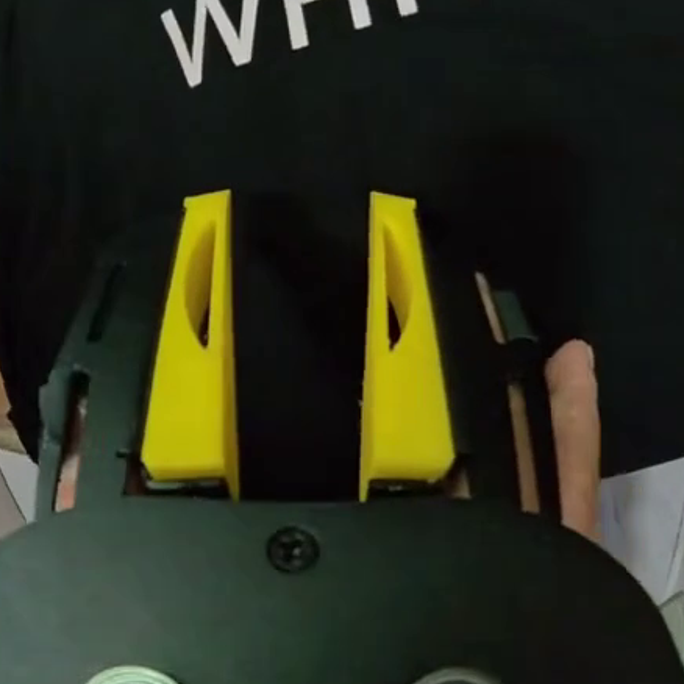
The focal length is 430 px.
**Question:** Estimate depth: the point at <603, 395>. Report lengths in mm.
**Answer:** Around 162 mm.

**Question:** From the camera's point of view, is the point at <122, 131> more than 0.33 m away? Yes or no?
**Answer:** no

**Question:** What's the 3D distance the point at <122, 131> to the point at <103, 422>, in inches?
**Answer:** Roughly 6.3 in in a straight line.

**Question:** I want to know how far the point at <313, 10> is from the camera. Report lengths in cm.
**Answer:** Looks like 13.1 cm.

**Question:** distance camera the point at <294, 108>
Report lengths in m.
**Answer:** 0.147 m.

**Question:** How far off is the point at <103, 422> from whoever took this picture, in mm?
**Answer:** I'd estimate 67 mm.

